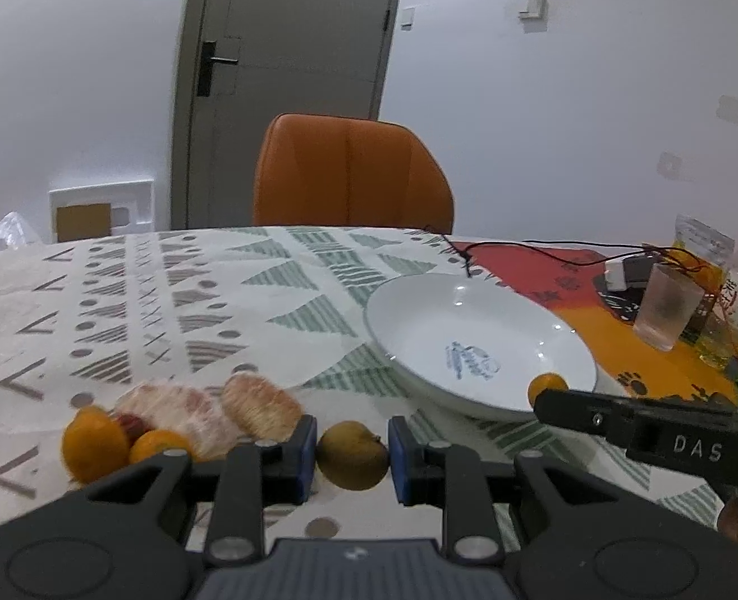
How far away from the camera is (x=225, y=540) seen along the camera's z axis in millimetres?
58

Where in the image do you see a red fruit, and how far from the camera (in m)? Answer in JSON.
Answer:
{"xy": [129, 423], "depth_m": 0.212}

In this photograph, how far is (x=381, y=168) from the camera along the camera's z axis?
0.925 meters

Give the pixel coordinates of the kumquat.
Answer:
[547, 385]

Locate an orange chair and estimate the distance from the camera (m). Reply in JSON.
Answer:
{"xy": [352, 176], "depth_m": 0.909}

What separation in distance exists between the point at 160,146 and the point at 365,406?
1.606m

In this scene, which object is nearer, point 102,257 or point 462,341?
point 462,341

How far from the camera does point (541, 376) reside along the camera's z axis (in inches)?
8.36

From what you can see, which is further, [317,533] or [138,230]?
[138,230]

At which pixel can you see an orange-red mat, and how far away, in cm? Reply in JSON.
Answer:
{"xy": [655, 357], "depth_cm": 46.6}

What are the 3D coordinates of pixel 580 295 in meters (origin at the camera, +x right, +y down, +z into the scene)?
(0.332, -0.012, 0.597)

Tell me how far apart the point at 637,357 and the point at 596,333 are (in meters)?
0.065

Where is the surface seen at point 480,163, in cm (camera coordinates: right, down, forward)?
(36.5, -44.8, 128.1)

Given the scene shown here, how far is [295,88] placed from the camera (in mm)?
1601

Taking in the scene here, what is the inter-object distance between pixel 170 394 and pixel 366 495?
139 millimetres

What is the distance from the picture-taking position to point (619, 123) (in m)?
0.805

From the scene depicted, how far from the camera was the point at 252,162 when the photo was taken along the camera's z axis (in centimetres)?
167.5

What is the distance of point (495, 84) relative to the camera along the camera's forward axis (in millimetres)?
1161

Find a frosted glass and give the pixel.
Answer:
(668,306)

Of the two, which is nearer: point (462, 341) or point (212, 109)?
point (462, 341)

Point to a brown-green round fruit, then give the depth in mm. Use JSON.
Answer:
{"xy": [352, 455], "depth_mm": 124}

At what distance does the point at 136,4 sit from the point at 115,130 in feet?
1.757

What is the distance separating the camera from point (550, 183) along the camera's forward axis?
1.042 m
